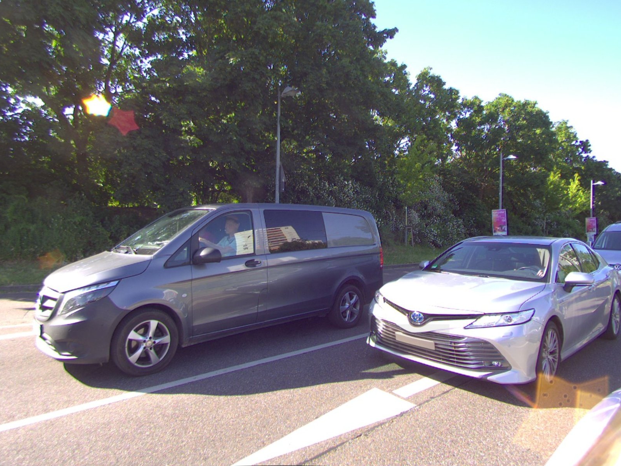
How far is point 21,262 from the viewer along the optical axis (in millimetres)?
10686

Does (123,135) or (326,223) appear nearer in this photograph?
(326,223)

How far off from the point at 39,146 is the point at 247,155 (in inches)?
313

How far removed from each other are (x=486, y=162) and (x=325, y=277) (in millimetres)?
33821

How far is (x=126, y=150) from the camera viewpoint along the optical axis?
11309mm

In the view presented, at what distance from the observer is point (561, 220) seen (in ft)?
140

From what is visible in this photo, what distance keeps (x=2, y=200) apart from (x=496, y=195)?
30.9 metres

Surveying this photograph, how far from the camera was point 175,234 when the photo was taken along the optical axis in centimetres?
443

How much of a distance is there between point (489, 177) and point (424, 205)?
321 inches

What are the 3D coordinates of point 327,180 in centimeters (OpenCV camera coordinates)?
(88, -274, 2098)

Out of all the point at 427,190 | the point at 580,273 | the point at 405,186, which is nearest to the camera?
the point at 580,273

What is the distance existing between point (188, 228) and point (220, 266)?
58 cm

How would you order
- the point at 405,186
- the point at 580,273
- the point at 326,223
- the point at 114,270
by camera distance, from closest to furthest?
1. the point at 114,270
2. the point at 580,273
3. the point at 326,223
4. the point at 405,186

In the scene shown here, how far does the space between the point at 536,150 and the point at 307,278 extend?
28582 mm

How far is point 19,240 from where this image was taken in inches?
438

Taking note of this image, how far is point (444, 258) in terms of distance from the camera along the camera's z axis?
5529mm

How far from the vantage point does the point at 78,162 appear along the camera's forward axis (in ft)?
50.7

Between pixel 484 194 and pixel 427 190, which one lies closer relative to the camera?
pixel 427 190

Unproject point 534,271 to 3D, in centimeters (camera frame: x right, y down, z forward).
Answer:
(259, 43, 468)

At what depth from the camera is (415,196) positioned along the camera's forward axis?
914 inches

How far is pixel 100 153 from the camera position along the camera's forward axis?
37.2 ft

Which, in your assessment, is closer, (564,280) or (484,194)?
(564,280)

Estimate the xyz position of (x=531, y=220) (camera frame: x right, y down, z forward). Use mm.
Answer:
(21752, -1216, 39792)
